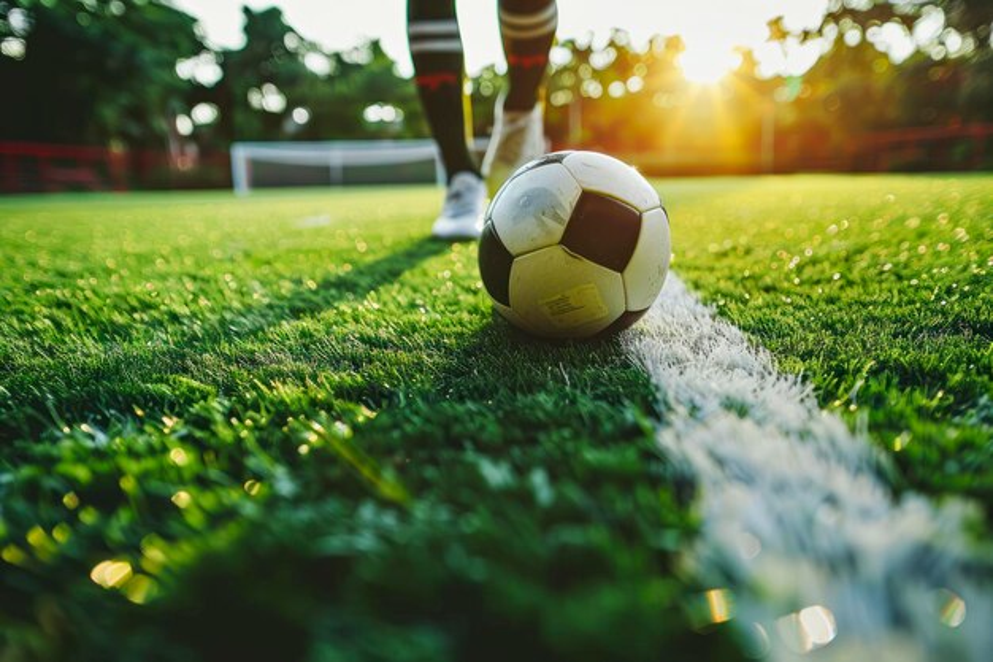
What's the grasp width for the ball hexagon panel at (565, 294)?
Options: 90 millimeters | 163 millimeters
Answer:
90 millimeters
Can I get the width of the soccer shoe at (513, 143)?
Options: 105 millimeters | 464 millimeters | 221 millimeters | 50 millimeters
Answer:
105 millimeters
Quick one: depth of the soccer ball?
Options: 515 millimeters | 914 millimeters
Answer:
914 millimeters
